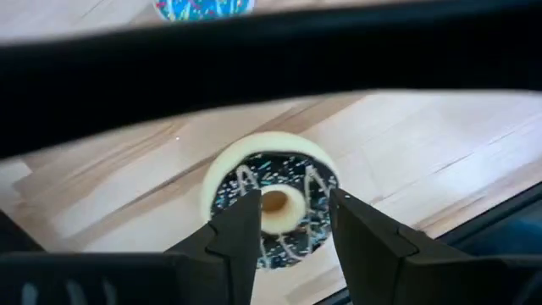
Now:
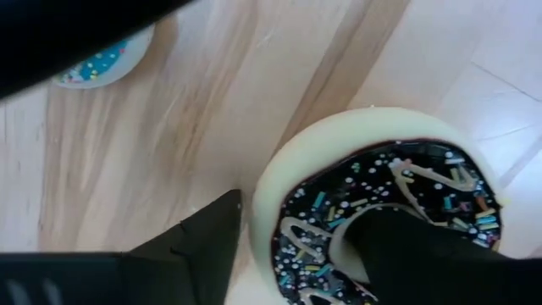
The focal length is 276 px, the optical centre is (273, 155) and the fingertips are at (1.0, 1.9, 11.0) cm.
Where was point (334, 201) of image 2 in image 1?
[272, 169]
